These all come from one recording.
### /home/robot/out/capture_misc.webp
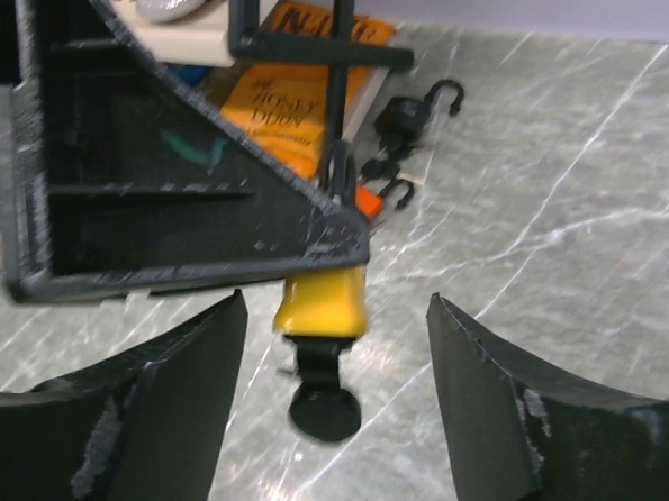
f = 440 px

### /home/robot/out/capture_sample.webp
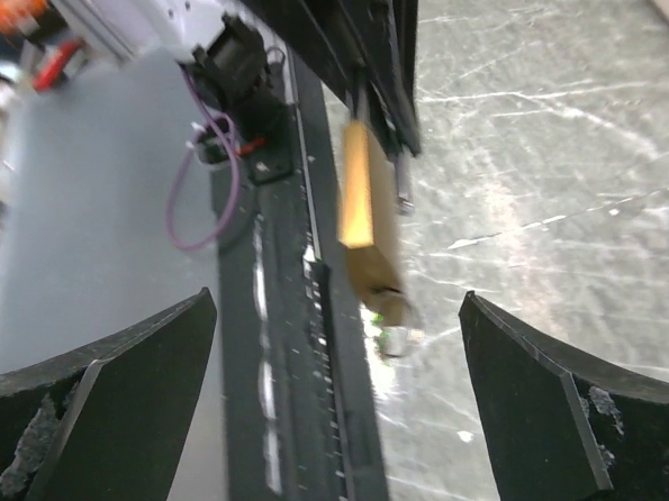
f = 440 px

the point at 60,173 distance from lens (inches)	28
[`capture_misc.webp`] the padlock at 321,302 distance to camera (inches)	5
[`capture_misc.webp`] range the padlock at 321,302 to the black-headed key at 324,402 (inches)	1
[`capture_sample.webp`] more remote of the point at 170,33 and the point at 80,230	point at 80,230
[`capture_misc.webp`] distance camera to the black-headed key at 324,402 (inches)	5
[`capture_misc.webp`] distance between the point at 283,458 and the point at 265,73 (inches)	18
